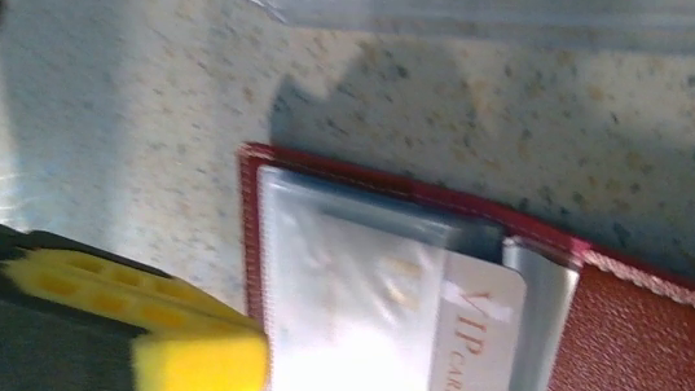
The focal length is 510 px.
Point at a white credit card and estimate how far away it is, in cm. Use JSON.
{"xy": [482, 293], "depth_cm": 10.6}
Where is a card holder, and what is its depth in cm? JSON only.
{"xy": [646, 383], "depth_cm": 9.0}
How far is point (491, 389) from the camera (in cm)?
11.1
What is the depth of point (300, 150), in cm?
14.2
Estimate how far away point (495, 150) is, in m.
0.103
